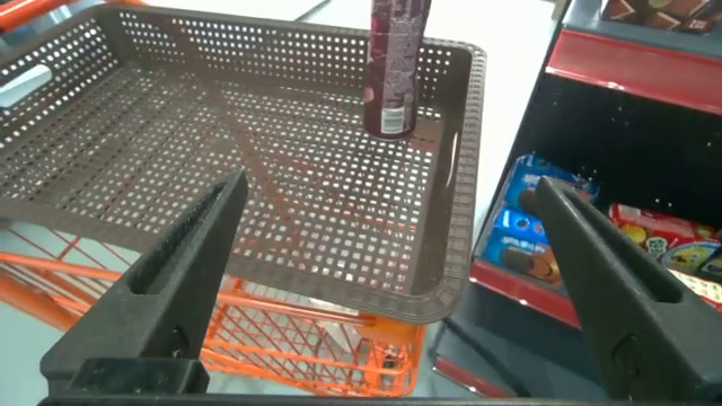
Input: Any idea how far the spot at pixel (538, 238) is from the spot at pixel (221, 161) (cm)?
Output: approx 48cm
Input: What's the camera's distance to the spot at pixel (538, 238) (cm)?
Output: Approximately 58cm.
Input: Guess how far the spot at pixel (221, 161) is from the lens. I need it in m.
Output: The spot at pixel (221, 161) sits about 0.43m away.
